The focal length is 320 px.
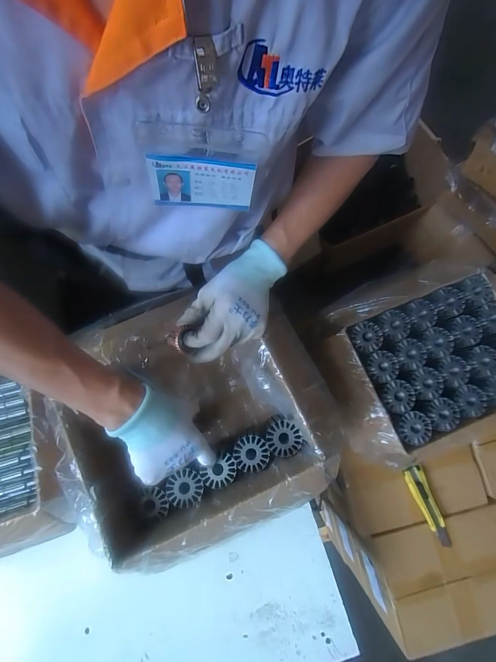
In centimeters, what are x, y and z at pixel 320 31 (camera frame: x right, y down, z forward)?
(4.5, -18.7, 20.2)

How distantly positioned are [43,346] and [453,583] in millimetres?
825

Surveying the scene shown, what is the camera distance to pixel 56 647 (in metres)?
0.49

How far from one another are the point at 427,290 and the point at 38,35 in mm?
581

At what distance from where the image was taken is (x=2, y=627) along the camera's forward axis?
486mm

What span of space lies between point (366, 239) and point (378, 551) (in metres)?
0.93

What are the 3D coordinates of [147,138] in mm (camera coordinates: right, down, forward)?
(-74, -142, 239)

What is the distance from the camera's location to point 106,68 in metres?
0.18

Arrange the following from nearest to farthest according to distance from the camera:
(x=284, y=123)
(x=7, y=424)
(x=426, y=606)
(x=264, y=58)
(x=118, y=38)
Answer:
(x=118, y=38)
(x=264, y=58)
(x=284, y=123)
(x=7, y=424)
(x=426, y=606)

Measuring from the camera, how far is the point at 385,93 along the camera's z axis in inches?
11.08

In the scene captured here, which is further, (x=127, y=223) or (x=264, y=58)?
(x=127, y=223)

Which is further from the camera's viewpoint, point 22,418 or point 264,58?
point 22,418

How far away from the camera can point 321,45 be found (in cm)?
20.9

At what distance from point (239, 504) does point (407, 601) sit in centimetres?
50.0

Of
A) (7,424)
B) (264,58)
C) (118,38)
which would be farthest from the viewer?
(7,424)

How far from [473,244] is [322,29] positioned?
1141 millimetres

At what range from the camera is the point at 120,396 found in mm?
338

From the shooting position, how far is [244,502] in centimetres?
38.6

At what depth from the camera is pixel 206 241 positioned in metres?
0.35

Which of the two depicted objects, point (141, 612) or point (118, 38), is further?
point (141, 612)

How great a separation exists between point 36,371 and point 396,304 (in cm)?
52.1

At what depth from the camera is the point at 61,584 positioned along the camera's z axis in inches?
20.08

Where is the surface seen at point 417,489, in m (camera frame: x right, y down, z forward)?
(0.334, 0.312, 0.640)
